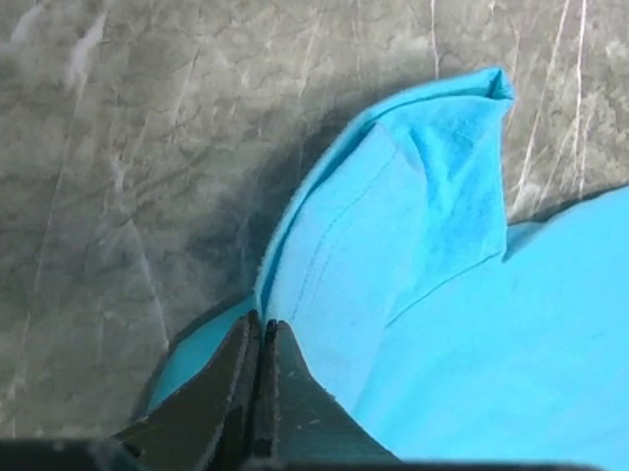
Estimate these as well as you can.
From the lens, the turquoise cloth located at (560, 336) is about 13.5 inches away.
As for point (527, 174) and point (360, 205), the farther away is point (527, 174).
The estimated depth of point (447, 333) from the camera is 11.1 inches.
From the lens, point (394, 405) is about 10.7 inches away.
